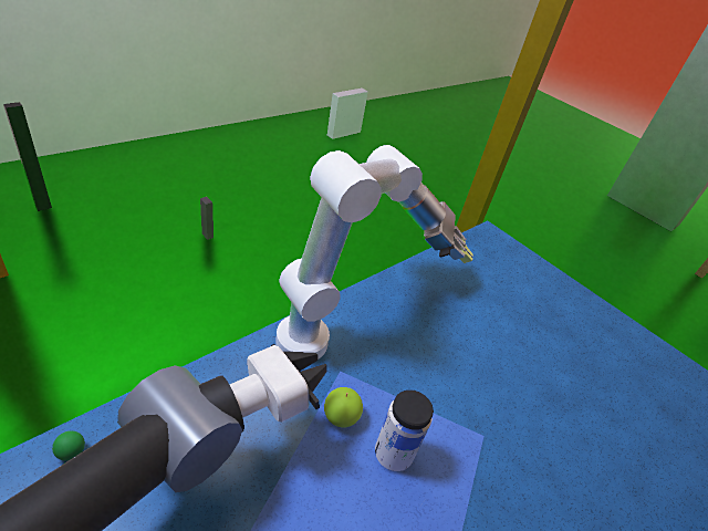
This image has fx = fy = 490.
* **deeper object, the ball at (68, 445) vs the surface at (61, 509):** the ball at (68, 445)
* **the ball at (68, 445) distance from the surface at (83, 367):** 121 cm
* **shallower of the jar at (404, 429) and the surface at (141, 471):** the surface at (141, 471)
